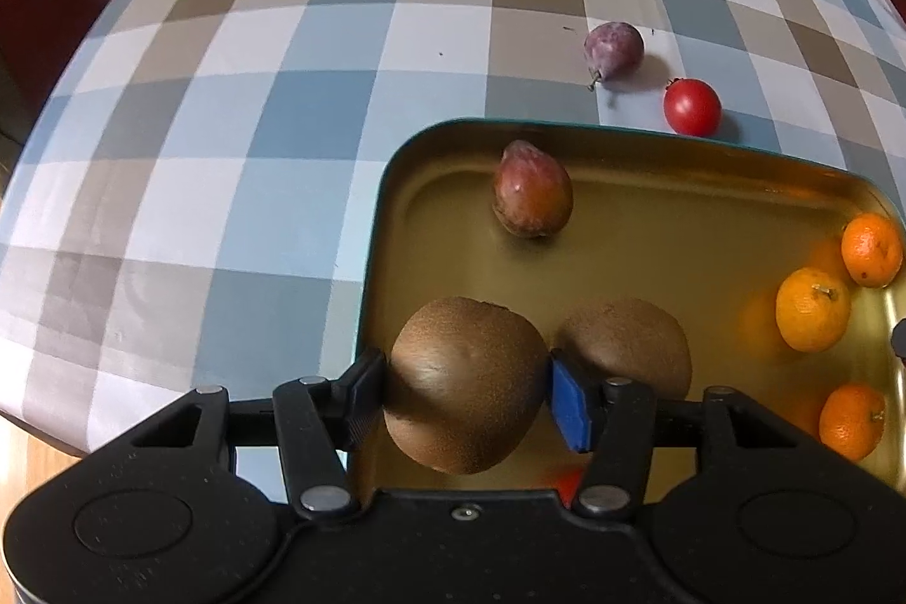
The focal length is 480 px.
which direction does the orange located at (814, 300) need to be dragged to reach the kiwi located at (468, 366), right or left?
Answer:
left
With an aperture of 0.059 m, is the gripper too narrow for the kiwi?
Answer:
no
